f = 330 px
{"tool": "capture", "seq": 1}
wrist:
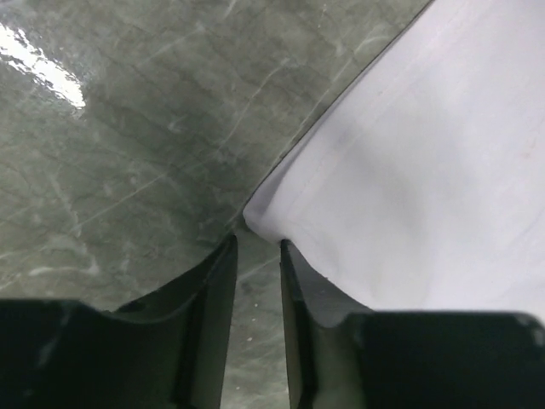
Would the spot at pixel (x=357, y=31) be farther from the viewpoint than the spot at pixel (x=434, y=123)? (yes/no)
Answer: No
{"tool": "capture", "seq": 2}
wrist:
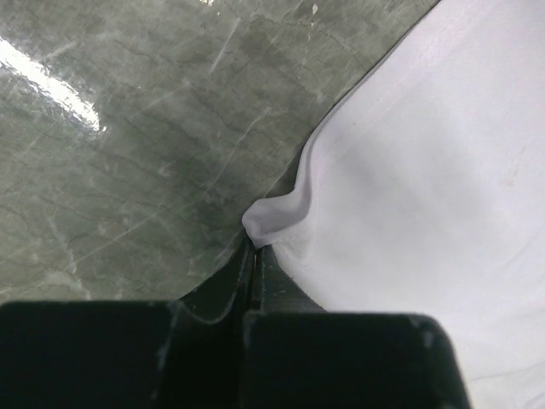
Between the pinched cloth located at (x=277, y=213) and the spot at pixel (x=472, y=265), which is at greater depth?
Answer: The spot at pixel (x=472, y=265)
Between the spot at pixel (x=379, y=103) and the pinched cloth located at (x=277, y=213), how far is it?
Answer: About 6.4 centimetres
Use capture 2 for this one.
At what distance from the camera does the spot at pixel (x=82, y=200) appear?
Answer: About 12.3 centimetres
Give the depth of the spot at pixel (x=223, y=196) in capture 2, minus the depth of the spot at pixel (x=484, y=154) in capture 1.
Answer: -3.6 centimetres
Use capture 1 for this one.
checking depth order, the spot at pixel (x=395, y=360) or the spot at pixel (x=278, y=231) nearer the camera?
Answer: The spot at pixel (x=395, y=360)
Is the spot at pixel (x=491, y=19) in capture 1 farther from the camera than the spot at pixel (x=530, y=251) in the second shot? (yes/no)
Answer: No
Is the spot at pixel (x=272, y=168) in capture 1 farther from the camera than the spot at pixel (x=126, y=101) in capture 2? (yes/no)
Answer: Yes
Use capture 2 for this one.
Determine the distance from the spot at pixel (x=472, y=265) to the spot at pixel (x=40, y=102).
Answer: About 23.5 centimetres
